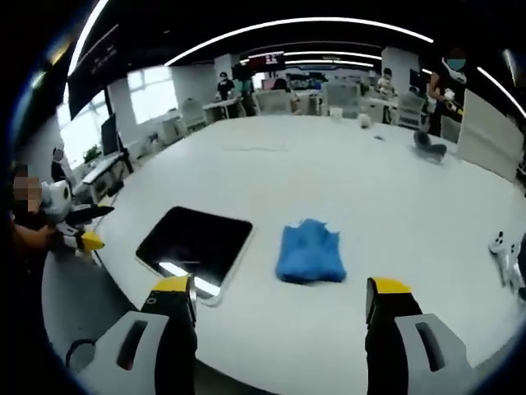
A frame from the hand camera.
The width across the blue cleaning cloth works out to 0.084 m.
